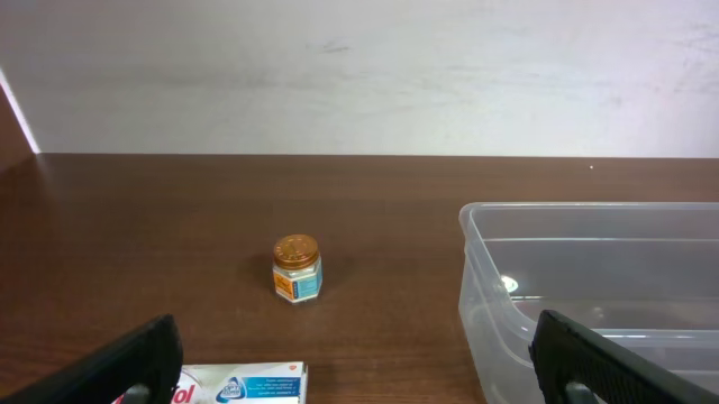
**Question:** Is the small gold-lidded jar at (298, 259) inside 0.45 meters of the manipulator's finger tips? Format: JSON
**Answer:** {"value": true}

